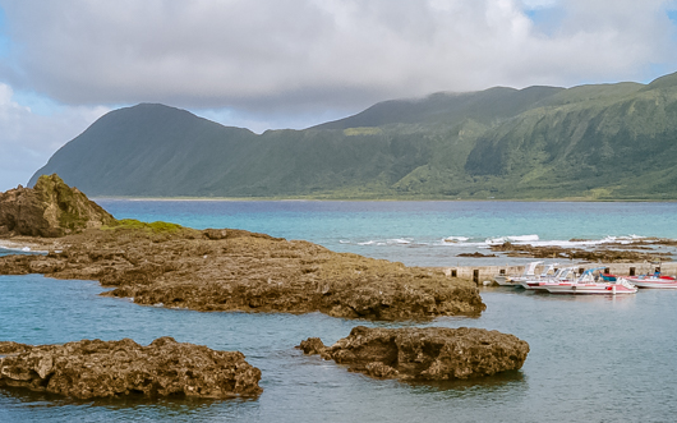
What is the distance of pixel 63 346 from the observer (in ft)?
123

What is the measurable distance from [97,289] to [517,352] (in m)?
43.4

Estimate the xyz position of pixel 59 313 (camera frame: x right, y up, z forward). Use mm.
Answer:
(-19211, -7010, 59274)

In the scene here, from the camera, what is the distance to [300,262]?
7720 centimetres

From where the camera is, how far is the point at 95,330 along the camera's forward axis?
5222 centimetres

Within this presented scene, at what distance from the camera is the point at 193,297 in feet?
212

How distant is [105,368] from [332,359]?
41.6ft

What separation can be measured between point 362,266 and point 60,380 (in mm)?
41023

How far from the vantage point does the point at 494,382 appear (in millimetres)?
40906

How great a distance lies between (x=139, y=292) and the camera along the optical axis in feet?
223

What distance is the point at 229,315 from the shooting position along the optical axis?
60445 millimetres

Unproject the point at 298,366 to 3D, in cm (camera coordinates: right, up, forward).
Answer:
(-198, -754, 4296)

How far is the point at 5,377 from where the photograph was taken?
3607 cm

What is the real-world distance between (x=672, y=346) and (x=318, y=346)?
20786mm

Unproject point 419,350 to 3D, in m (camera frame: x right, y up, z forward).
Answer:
(3.71, -6.55, 41.99)

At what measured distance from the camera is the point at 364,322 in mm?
58112
